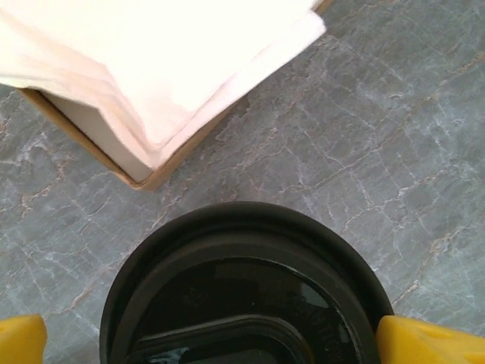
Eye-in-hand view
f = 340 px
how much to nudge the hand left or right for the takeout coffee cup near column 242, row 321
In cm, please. right 0.9 cm
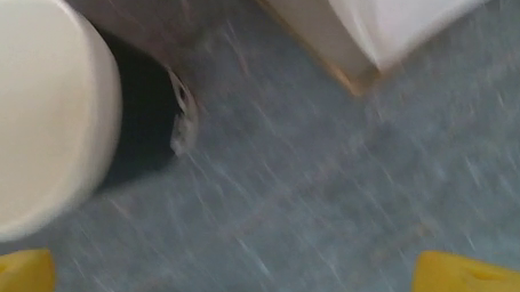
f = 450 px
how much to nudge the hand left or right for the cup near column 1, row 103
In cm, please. left 7.8 cm
